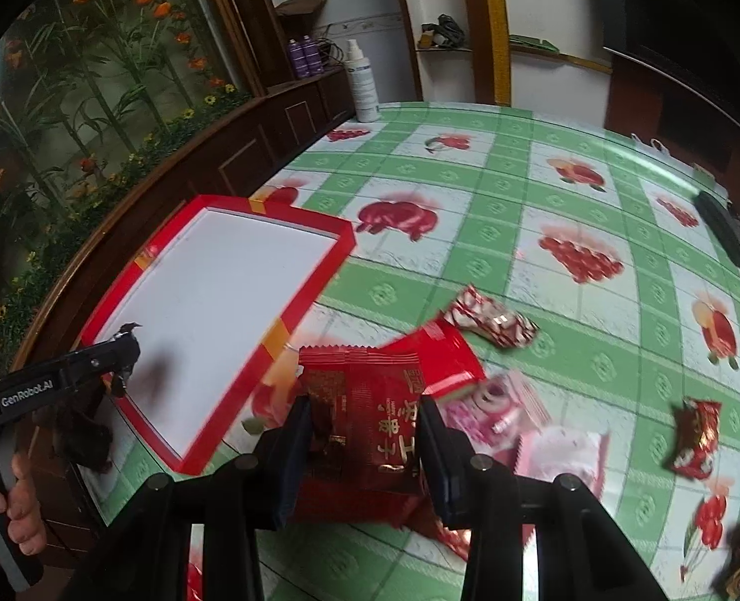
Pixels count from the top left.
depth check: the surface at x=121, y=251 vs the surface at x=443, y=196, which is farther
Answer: the surface at x=121, y=251
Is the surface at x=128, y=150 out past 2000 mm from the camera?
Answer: no
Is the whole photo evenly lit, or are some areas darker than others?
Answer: The lighting is uneven, with the tabletop fairly bright and the left side and corners darker.
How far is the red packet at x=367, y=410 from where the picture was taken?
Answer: ~104 mm
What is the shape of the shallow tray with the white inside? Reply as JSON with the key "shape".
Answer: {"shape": "rectangular"}
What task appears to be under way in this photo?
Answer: Picking up packaged snacks with a gripper
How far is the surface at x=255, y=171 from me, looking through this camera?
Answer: ~1163 mm
